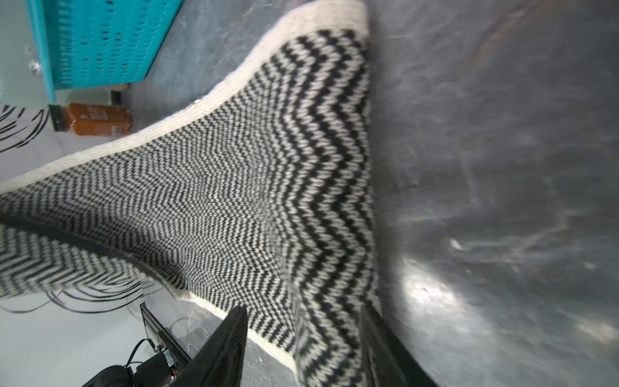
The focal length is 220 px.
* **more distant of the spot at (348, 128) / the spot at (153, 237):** the spot at (153, 237)
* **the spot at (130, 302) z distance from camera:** 0.701 m
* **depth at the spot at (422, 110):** 0.099 m
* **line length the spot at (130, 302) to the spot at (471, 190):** 0.940 m
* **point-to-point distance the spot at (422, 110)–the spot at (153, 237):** 0.283 m
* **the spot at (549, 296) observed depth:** 0.082 m
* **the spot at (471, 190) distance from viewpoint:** 0.092 m
